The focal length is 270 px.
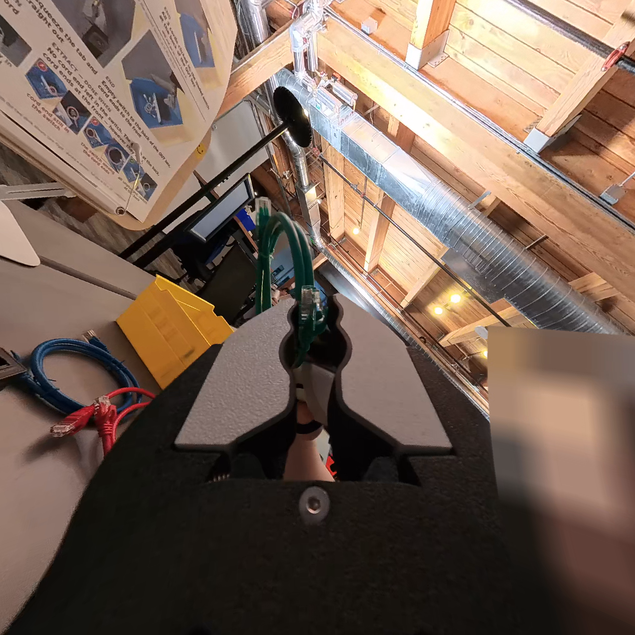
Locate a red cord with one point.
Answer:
[103, 415]

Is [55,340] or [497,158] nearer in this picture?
[55,340]

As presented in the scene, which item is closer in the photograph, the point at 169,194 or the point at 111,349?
the point at 111,349

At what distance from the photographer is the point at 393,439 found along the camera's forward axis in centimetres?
6.5

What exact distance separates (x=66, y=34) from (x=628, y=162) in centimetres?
309.1

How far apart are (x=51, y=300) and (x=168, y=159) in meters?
0.261

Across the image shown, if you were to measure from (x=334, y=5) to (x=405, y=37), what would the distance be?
821mm

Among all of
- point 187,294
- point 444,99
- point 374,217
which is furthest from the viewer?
point 374,217

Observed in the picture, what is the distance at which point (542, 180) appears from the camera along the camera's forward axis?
2007 millimetres

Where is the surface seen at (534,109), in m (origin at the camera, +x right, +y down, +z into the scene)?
(1.734, -1.655, 2.124)

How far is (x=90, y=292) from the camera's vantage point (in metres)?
0.439

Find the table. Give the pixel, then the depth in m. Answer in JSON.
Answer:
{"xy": [51, 309], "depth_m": 0.339}

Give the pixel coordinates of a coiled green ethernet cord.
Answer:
[270,246]

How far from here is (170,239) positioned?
2498mm

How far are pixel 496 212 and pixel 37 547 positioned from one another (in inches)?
153.48

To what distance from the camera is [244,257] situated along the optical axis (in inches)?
62.61

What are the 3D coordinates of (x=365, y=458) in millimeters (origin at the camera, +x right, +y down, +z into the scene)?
(13, 37, 70)

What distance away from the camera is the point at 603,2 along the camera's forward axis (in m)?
1.537

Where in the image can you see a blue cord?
[82, 374]

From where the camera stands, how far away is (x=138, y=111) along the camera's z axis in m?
0.350

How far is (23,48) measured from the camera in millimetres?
244

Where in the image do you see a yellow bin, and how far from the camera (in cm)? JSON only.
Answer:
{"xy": [172, 326], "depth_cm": 42.2}

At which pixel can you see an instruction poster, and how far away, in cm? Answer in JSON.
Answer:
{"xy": [86, 86], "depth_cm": 29.3}
